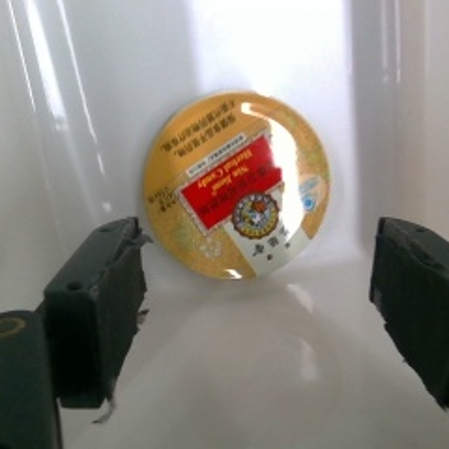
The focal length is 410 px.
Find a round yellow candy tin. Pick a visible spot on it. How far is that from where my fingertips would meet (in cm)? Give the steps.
Where the fingertips would meet: at (257, 247), depth ~ 11.2 cm
Round yellow candy tin: at (236, 173), depth ~ 14.5 cm
Forward = object depth - fingertip depth = 14.5 - 11.2 = 3.3 cm
Right of the fingertips ~ -0.5 cm
Down from the fingertips ~ -2.5 cm
Distance = sqrt(forward**2 + right**2 + down**2) = sqrt(3.3**2 + (-0.5)**2 + (-2.5)**2) = 4.2 cm
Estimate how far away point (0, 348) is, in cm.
6.1
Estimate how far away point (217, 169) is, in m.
0.144
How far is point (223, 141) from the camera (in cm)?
14.2
